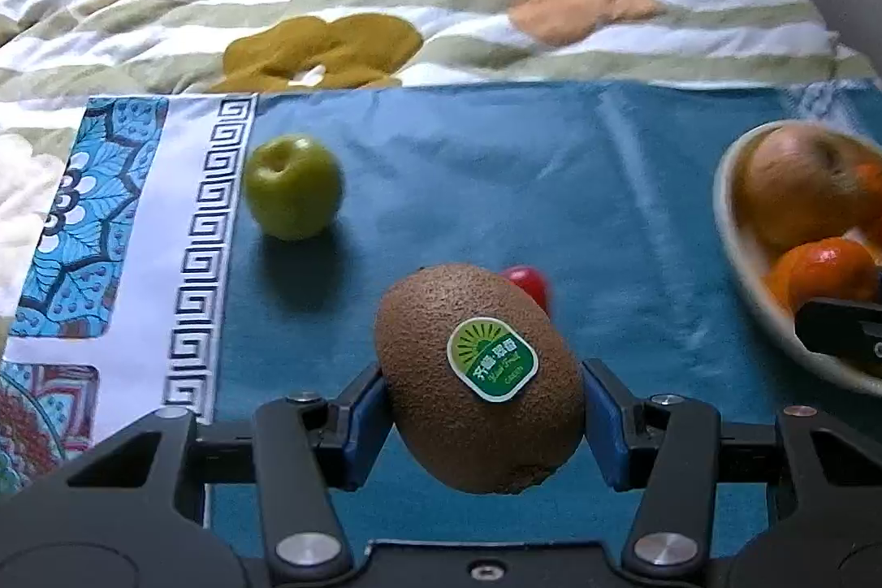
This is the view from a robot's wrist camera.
Operator: Which direction, right or left, gets the kiwi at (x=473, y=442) over to the green apple?
Robot: left
Operator: To reach the teal cloth at (x=590, y=185) in this image, which way should the kiwi go vertically?
Robot: up
Operator: Which way does the green apple need to move relative to the camera to reach the kiwi, farther or closer?
Robot: closer
Operator: In terms of distance from the camera, is the teal cloth at (x=590, y=185) closer or farther than the kiwi?
Robot: farther
Operator: left or right: which way should the teal cloth at (x=590, y=185) move to be centred horizontally in the shot?
Robot: left
